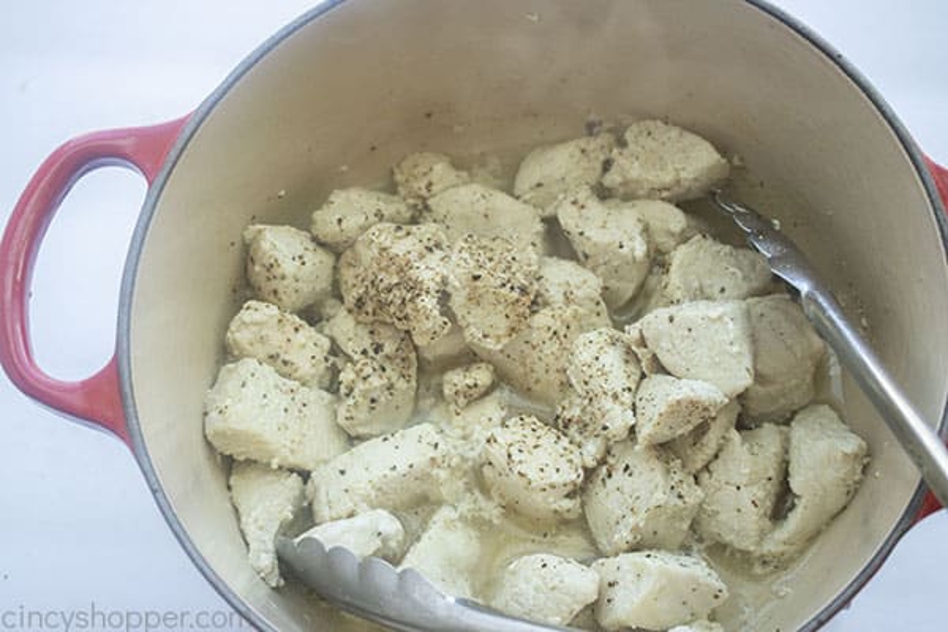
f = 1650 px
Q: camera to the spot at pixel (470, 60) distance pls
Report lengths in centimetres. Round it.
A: The depth is 57 centimetres.
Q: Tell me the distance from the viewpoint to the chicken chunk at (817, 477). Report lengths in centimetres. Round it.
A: It's 52 centimetres away.
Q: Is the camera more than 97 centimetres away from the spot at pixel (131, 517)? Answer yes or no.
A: no
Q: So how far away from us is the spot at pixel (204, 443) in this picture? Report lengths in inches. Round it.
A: I'd estimate 21 inches.
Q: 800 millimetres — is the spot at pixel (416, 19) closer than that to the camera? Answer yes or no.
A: yes
